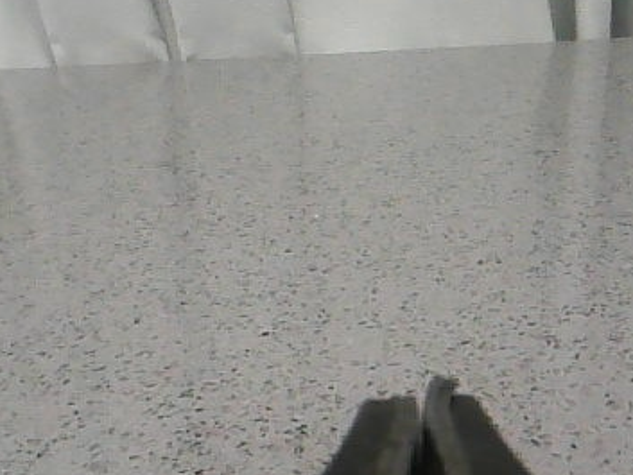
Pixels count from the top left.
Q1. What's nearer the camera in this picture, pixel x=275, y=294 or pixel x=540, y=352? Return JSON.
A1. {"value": "pixel x=540, y=352"}

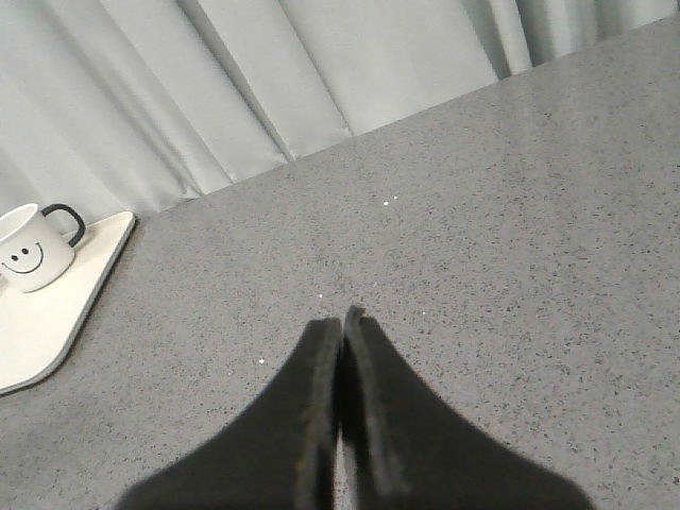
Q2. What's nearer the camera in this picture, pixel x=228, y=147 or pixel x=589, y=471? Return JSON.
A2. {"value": "pixel x=589, y=471"}

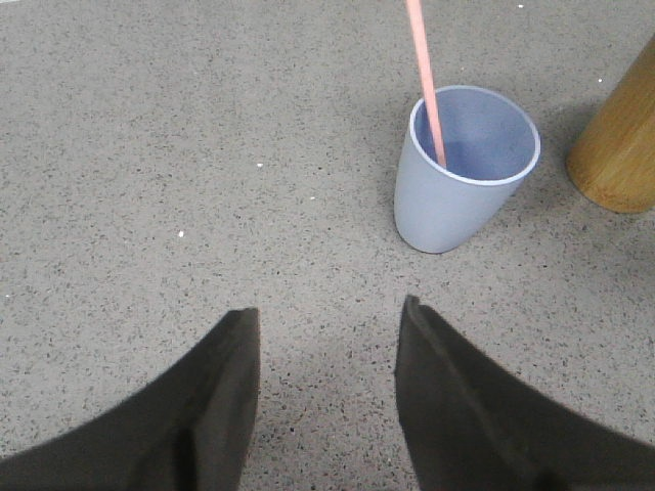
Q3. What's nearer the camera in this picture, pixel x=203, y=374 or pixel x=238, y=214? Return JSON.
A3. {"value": "pixel x=203, y=374"}

